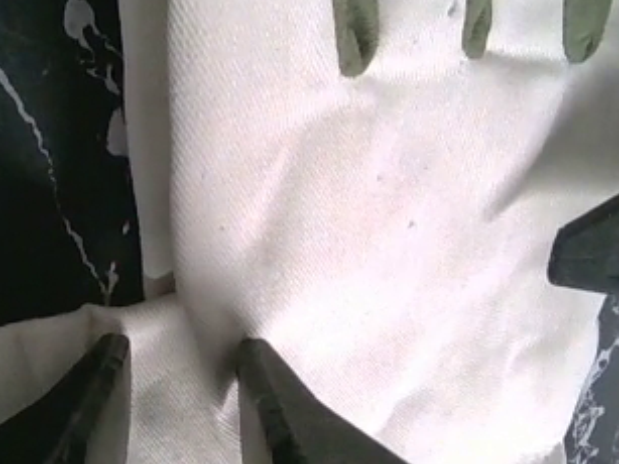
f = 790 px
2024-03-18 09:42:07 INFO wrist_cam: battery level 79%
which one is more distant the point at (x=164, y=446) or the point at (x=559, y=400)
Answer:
That's the point at (x=559, y=400).
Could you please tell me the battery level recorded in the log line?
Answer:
79%
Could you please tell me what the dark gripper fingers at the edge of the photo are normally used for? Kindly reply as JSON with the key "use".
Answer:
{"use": "grasping and holding objects"}
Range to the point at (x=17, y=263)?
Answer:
I'd say 13.0 centimeters.
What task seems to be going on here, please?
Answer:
Handling a piece of fabric
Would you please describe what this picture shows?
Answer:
A white fabric item with a few elongated green shapes near the top lies on a black surface with white marble-like veins, with dark gripper parts at the edges.
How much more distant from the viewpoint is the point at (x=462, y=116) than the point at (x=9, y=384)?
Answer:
The point at (x=462, y=116) is 3.7 centimeters farther back.
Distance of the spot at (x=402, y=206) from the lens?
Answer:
It's about 16.5 centimeters away.
